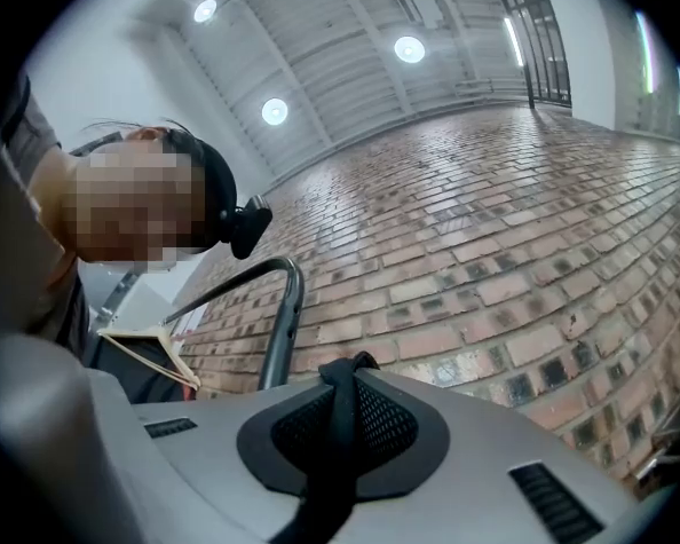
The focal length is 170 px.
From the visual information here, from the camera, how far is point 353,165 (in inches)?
61.63

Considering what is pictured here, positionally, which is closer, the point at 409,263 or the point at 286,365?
the point at 286,365

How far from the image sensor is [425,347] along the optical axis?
0.284 m

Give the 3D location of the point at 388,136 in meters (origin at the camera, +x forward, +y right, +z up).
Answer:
(2.134, 0.689, 2.002)

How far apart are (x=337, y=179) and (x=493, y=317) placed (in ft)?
4.923

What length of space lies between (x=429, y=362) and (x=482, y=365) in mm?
92

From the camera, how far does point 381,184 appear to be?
881mm

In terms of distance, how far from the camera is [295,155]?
3.869 meters

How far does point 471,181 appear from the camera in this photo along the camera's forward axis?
0.555 meters

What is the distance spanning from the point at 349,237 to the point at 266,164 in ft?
15.980

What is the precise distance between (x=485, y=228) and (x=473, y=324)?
0.296 metres

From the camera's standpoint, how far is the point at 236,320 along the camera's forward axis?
2.142ft

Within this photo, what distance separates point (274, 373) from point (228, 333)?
64.8 centimetres

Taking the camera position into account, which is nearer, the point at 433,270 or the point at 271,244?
the point at 433,270

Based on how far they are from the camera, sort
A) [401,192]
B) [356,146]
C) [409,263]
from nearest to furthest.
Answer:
[409,263] → [401,192] → [356,146]

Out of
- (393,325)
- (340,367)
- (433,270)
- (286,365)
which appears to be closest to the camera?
(340,367)

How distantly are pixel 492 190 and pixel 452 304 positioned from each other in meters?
0.508

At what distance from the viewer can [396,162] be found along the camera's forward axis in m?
1.079

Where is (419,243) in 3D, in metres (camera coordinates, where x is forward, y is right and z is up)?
(0.467, 0.228, 0.083)

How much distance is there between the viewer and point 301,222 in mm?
1025

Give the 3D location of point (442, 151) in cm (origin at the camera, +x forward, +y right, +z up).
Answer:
(90.0, 65.9, 79.8)

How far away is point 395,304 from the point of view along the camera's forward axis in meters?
0.377

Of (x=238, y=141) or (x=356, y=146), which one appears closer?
(x=356, y=146)
